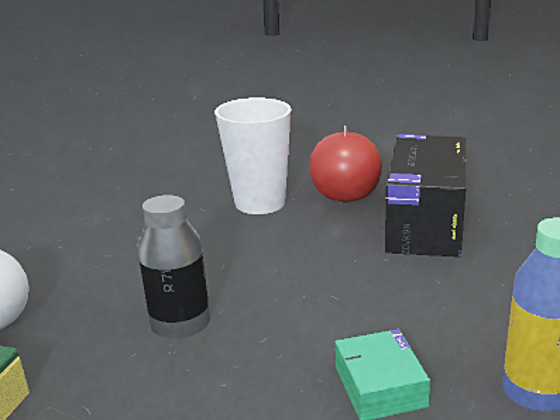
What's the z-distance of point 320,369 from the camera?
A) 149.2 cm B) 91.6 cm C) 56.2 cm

C) 56.2 cm

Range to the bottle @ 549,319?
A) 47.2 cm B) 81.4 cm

A) 47.2 cm

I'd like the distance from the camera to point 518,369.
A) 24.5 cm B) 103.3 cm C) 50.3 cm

C) 50.3 cm

